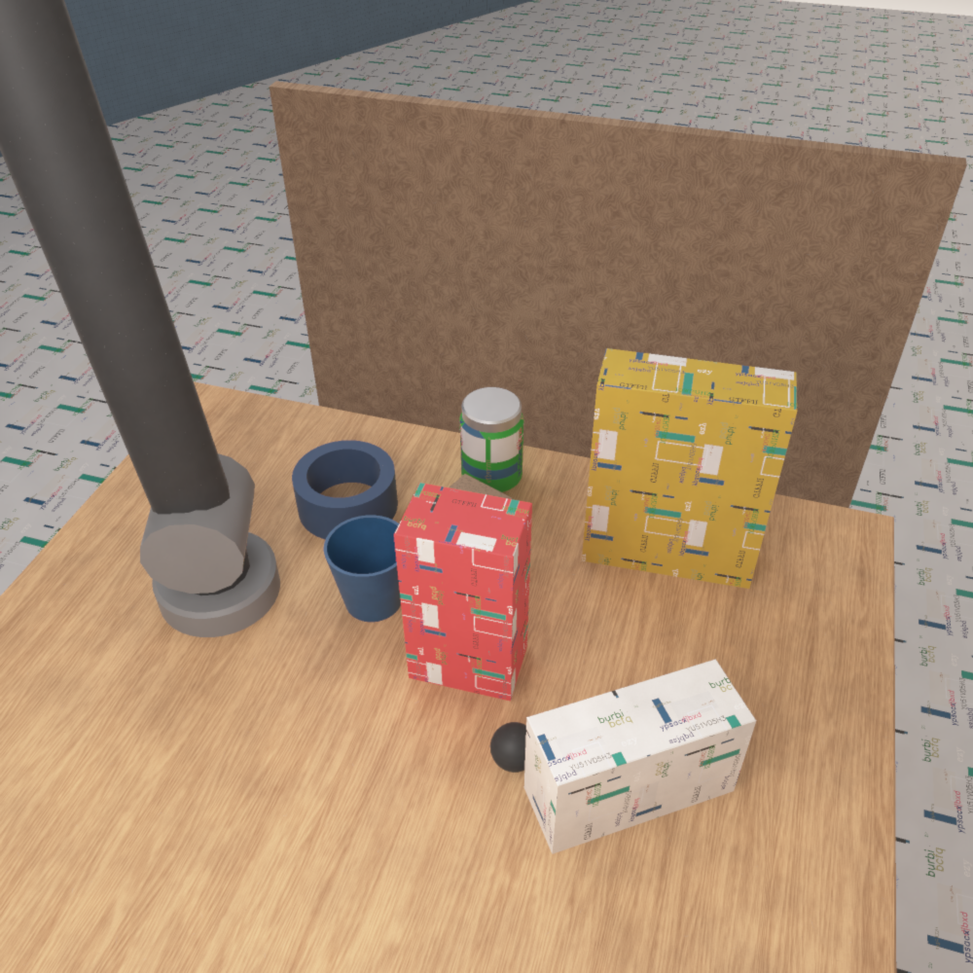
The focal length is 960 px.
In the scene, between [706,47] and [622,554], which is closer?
[622,554]

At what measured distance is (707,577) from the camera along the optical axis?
3.058 ft

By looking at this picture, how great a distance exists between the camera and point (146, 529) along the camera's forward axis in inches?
32.45

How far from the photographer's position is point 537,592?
929 millimetres

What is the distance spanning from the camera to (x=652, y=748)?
0.686 meters

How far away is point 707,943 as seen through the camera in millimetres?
683

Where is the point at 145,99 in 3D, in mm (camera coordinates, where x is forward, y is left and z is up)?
(3533, 1260, 1429)

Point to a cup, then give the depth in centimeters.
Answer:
[365, 556], 92.1 centimeters

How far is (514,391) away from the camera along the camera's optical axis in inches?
57.16

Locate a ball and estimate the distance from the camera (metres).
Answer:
[510,746], 0.760 metres

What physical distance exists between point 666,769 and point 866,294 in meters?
0.738

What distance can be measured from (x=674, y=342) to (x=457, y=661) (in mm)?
667

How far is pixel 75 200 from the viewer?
62.3 cm

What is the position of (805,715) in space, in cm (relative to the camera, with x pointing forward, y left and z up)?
(82.3, -27.4, -19.7)

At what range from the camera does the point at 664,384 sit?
809mm

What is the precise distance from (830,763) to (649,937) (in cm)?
21.8

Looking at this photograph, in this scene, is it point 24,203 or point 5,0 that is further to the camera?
point 24,203

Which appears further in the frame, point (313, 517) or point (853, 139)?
point (853, 139)

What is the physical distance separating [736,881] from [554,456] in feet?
1.645
